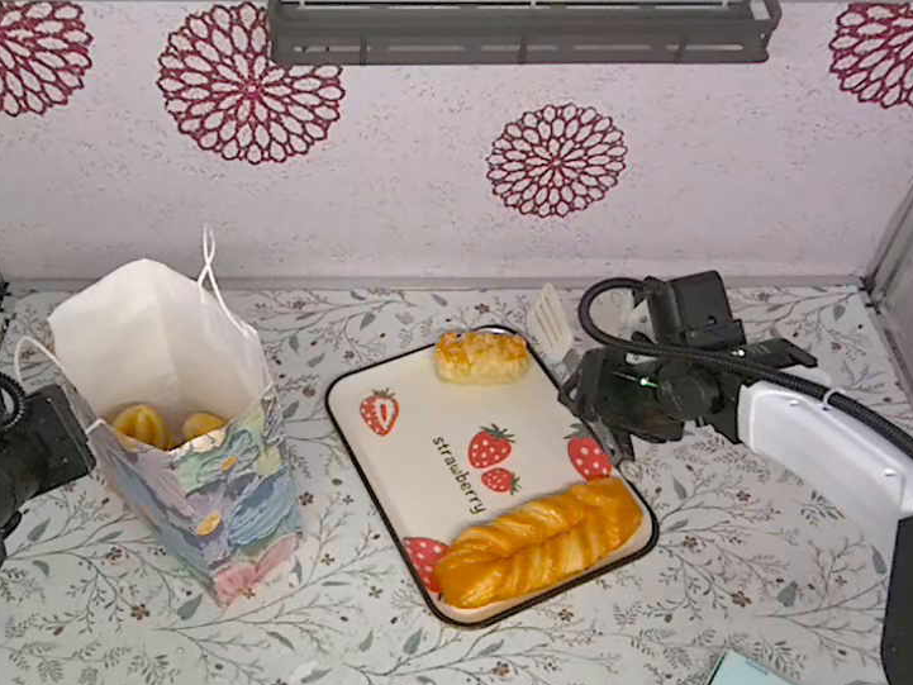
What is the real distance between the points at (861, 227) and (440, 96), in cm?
58.4
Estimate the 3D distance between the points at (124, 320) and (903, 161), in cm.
93.3
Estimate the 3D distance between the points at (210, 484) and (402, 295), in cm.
51.1
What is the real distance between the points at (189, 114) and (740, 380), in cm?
70.6
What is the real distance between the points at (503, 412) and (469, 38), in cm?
41.5
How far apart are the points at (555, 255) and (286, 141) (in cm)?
39.1
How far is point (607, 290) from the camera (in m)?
0.85
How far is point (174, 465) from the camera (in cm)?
76.3
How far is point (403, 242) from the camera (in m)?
1.24
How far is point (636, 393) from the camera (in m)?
0.84
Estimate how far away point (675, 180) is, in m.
1.16
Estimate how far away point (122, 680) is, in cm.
90.9
